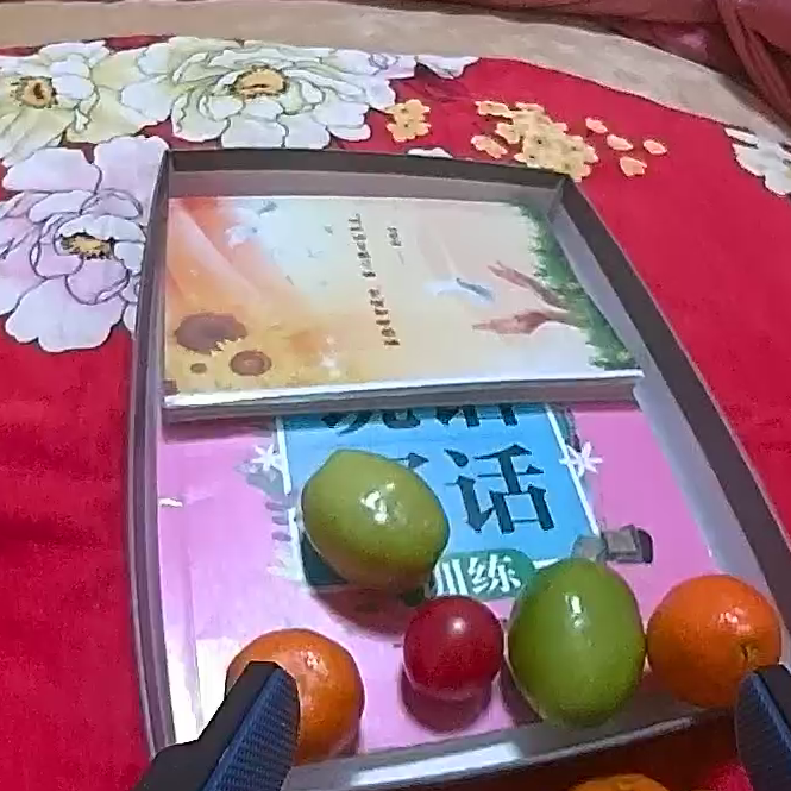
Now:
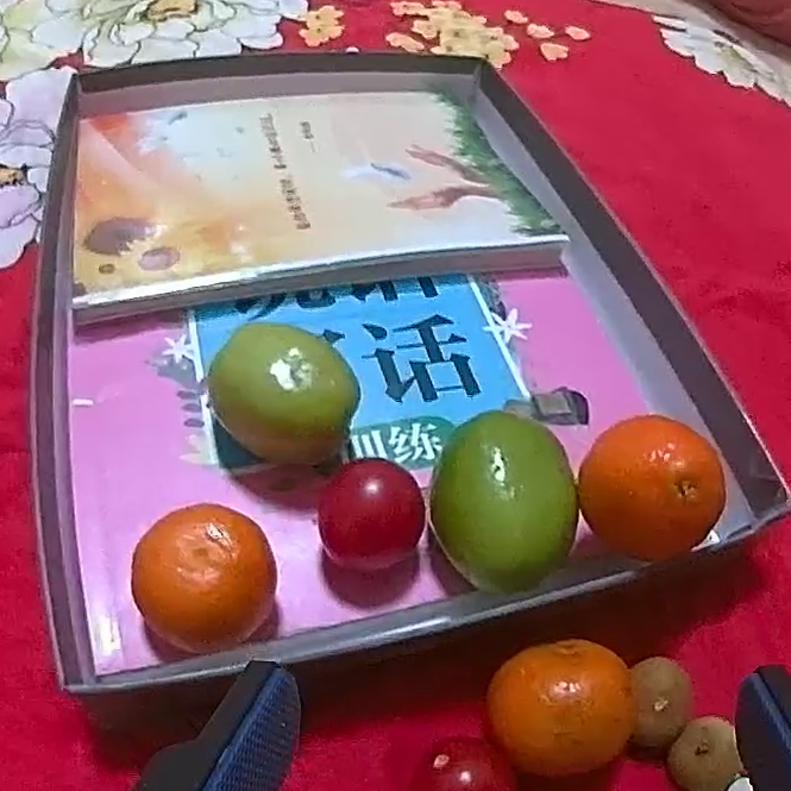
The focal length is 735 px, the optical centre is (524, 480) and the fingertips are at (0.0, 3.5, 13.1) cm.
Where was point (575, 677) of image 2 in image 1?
out of view
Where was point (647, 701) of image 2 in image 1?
out of view
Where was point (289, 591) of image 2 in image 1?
[371, 713]
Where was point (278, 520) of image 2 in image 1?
[362, 642]
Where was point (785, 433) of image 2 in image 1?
out of view
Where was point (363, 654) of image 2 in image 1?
[437, 778]
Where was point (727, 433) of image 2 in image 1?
[781, 583]
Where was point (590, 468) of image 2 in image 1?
[659, 621]
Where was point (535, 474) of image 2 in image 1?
[609, 623]
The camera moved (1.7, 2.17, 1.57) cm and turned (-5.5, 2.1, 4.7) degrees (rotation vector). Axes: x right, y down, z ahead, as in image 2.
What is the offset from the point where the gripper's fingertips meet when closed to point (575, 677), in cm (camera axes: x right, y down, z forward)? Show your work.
Match in image 1: out of view, so can't triangulate
Estimated depth ≈ 18.6 cm
Right of the camera = (x − centre x) × depth / focal length = (575 − 524) × 18.6 / 735 = 1.3 cm
Down from the camera = (y − centre y) × depth / focal length = (677 − 480) × 18.6 / 735 = 5.0 cm
From the fingertips = (right, down, depth) − fingertips = (1.3, 5.0, 18.6) − (0.0, 3.5, 13.1) = (1.3, 1.5, 5.5) cm
If I closed now, would that point be between the fingertips? no
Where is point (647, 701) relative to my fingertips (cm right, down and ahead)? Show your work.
Match in image 1: out of view, so can't triangulate
Estimated depth ≈ 20.5 cm
Right of the camera ≈ 3.6 cm
Down from the camera ≈ 6.4 cm
From the fingertips = (right, down, depth) − fingertips = (3.6, 6.4, 20.5) − (0.0, 3.5, 13.1) = (3.6, 2.9, 7.4) cm
If I closed now, would that point be between the fingertips? no
